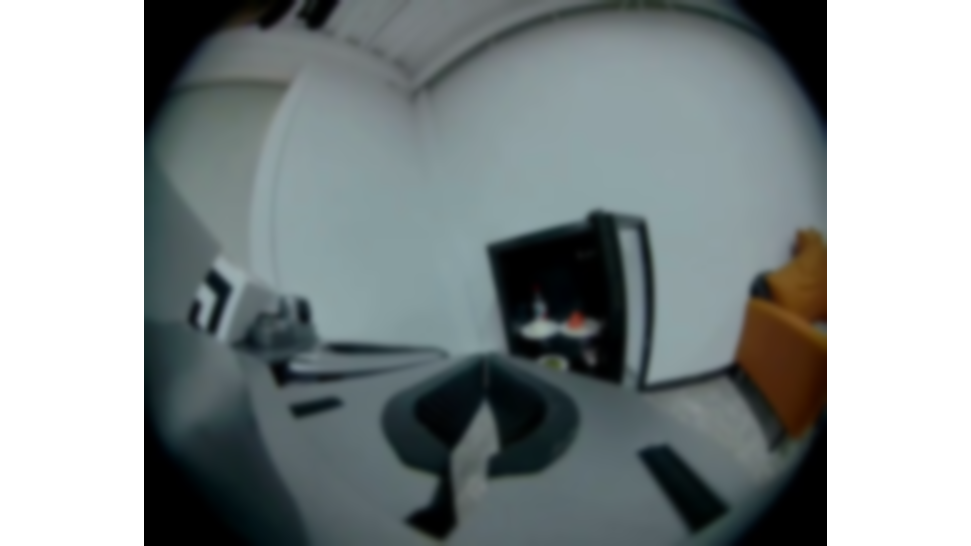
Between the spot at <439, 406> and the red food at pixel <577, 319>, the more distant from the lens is the red food at pixel <577, 319>.
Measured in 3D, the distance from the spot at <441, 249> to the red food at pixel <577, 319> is 92 centimeters.
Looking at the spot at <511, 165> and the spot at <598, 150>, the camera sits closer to the spot at <598, 150>.
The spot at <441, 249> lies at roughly 110 centimeters from the camera.
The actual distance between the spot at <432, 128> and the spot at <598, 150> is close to 121 centimeters.
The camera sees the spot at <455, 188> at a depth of 99 centimeters.
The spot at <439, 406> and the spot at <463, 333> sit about 114 centimeters from each other.
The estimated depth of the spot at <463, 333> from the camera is 113 centimeters.
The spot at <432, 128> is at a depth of 100 centimeters.
